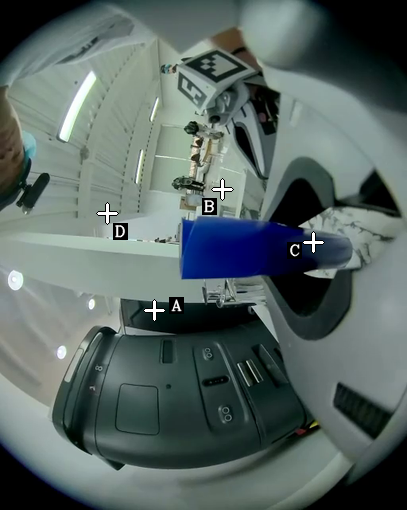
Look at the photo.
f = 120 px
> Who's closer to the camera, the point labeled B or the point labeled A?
The point labeled A is closest.
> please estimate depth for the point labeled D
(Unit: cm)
Close to 256 centimeters.
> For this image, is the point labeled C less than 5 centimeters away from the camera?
no
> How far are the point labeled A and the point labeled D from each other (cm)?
My estimate is 321 centimeters.
